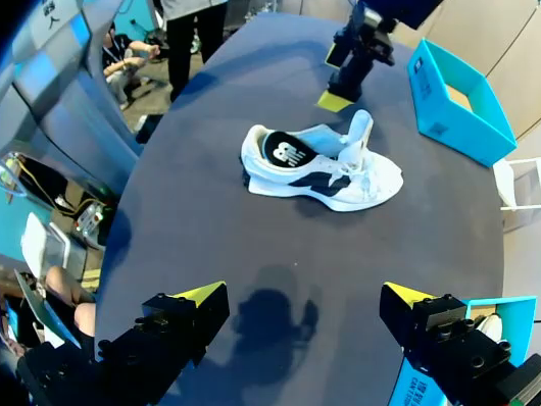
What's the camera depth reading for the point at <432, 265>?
326 mm or so.
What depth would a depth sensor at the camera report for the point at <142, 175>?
Somewhere near 419 mm.
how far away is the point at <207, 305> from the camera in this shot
Depth: 90 mm.
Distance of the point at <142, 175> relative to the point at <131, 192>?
44 mm
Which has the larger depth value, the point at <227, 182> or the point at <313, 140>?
Probably the point at <227, 182>.
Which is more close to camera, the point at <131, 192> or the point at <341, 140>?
Pretty sure it's the point at <341, 140>.
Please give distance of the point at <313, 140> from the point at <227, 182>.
My estimate is 178 mm.
